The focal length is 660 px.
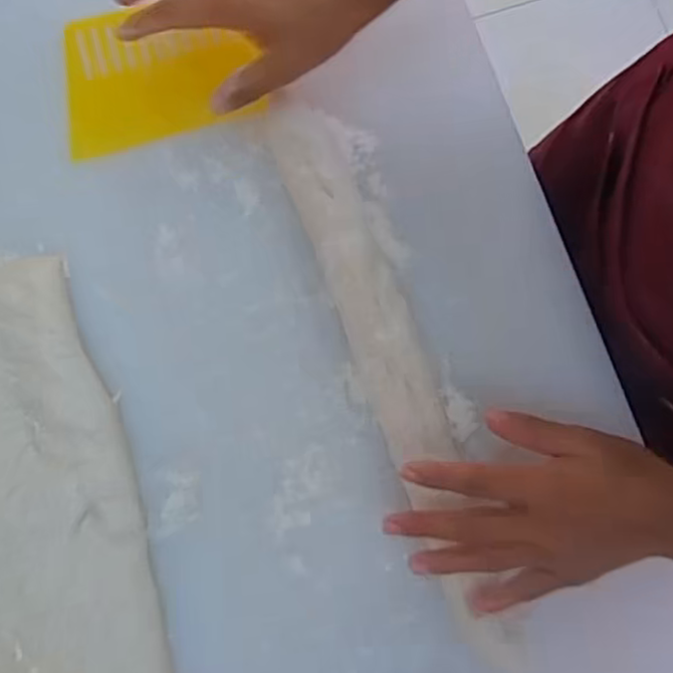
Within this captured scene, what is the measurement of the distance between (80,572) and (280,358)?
17.7 centimetres

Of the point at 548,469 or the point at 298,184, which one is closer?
the point at 548,469

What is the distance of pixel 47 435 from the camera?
1.339 feet

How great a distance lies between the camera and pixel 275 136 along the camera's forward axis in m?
0.457

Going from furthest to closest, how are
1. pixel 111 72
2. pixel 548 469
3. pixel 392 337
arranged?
pixel 111 72 → pixel 392 337 → pixel 548 469

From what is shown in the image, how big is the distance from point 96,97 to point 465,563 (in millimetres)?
388

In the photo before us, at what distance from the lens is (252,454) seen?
17.09 inches

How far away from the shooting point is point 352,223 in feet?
1.394

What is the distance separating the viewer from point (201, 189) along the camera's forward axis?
1.484 ft

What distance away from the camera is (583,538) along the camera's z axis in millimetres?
370

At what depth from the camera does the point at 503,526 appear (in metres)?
0.375

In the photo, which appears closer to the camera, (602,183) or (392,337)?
(392,337)

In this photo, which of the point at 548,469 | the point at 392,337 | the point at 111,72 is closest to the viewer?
the point at 548,469

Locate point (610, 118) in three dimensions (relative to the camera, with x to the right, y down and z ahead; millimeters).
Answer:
(190, -153, 465)

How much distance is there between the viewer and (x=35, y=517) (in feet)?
1.304

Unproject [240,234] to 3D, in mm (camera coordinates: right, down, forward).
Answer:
(-67, -71, 453)

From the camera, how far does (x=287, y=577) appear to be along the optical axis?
1.407 ft

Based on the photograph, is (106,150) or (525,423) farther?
(106,150)

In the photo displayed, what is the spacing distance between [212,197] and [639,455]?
1.013 feet

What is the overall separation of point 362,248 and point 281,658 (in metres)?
0.263

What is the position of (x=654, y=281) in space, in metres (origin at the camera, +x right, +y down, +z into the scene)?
(0.185, -0.033, 0.396)

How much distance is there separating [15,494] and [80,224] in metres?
0.178

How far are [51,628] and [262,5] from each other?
0.382m
